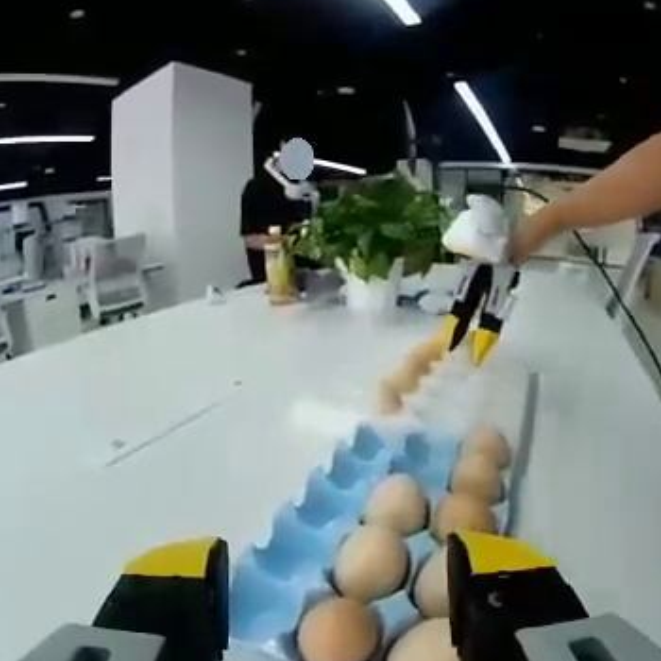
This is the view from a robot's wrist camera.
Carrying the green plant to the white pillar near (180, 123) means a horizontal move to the left in the frame.
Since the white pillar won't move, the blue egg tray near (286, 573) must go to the left in the image to meet it.
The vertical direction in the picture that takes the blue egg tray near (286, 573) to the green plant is up.
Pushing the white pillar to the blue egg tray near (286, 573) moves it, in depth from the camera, closer
